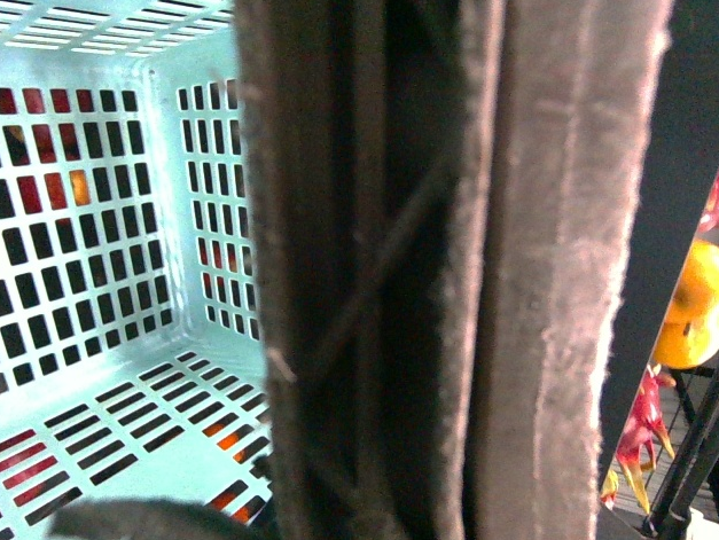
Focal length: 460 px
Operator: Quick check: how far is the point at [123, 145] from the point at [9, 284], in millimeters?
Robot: 109mm
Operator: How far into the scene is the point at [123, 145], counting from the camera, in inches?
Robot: 11.7in
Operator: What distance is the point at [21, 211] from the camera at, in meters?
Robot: 0.262m
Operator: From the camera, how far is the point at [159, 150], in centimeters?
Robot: 31.6cm
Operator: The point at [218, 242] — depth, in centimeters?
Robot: 33.4cm
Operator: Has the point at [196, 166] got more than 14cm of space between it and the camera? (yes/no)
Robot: yes
